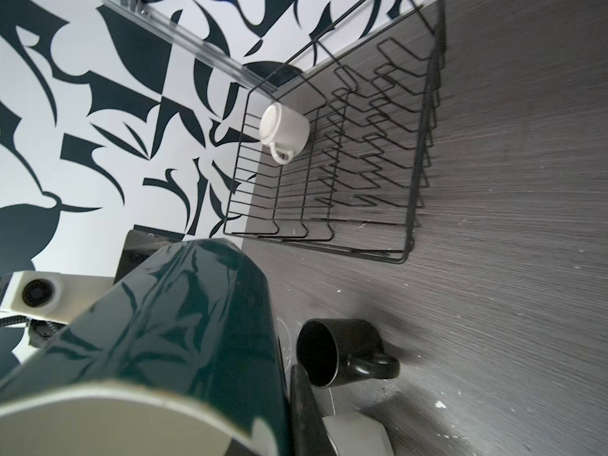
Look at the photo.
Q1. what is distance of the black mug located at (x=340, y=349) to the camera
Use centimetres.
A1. 31.3 cm

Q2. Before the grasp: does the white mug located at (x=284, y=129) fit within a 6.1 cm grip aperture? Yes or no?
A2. no

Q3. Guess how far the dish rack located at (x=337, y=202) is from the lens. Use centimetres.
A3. 45.9 cm

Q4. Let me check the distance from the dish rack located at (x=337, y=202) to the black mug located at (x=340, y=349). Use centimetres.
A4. 23.6 cm

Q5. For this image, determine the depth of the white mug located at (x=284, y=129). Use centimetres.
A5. 51.6 cm

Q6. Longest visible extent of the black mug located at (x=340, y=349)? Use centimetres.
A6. 12.2 cm

